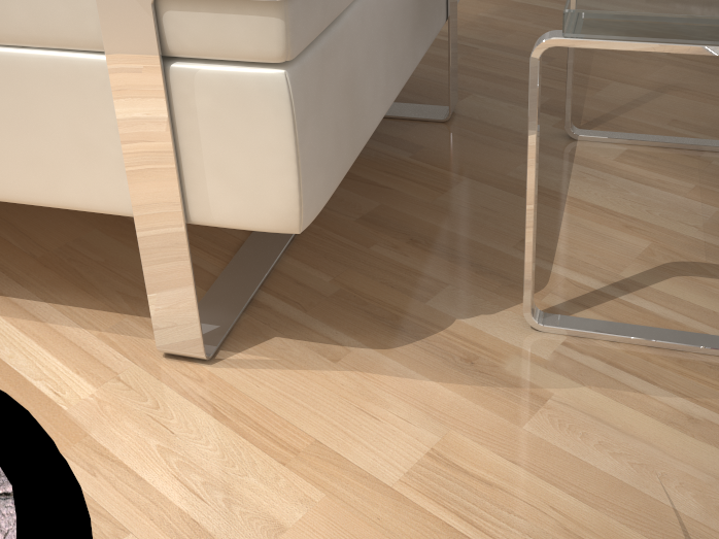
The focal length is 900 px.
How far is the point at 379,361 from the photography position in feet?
3.51

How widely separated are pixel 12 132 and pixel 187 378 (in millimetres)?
334

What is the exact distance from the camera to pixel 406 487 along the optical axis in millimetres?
915

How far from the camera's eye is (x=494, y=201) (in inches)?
53.2

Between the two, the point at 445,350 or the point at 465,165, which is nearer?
the point at 445,350

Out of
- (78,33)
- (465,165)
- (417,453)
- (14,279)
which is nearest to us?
(78,33)

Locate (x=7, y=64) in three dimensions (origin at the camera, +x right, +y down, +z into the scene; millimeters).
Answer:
(-366, -212, 930)

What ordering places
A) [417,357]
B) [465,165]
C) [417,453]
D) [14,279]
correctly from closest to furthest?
[417,453] → [417,357] → [14,279] → [465,165]

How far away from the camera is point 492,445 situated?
0.95 m

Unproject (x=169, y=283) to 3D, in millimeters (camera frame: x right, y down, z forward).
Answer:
(-209, 14, 1024)

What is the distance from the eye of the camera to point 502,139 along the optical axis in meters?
1.52

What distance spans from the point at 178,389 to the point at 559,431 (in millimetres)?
416

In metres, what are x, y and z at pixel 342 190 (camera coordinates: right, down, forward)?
(-0.03, -0.12, 1.40)

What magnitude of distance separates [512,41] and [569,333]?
1.01 metres

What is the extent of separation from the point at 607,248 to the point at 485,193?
0.22 m

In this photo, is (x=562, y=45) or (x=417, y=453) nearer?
(x=562, y=45)

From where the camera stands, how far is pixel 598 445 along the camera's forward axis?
3.10ft

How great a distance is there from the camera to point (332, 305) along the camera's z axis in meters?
1.16

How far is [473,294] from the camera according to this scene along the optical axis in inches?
45.8

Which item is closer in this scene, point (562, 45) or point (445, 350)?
point (562, 45)

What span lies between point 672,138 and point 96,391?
3.19 feet

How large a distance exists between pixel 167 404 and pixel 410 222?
45 cm

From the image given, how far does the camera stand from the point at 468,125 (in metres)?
1.58
